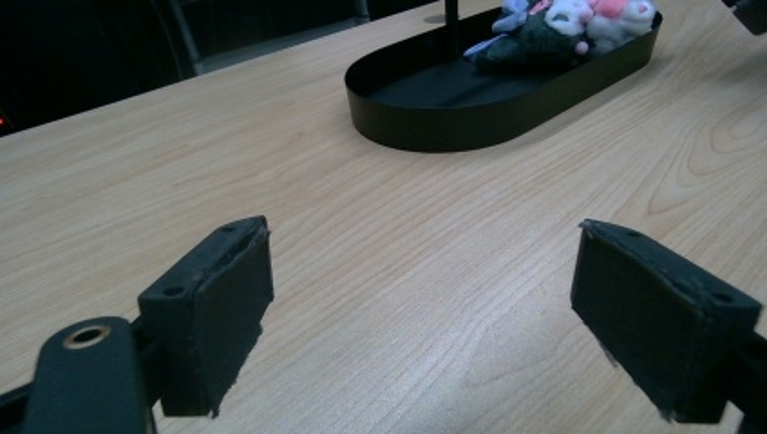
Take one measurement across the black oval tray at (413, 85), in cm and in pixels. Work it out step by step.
Real size ~ 21.3 cm
Edge pixels: (348, 96), (621, 78)
Apparent size = sqrt((621 - 348)**2 + (96 - 78)**2) = 274 px
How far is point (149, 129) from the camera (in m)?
0.348
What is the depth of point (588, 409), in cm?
12.5
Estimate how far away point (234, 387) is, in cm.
14.5
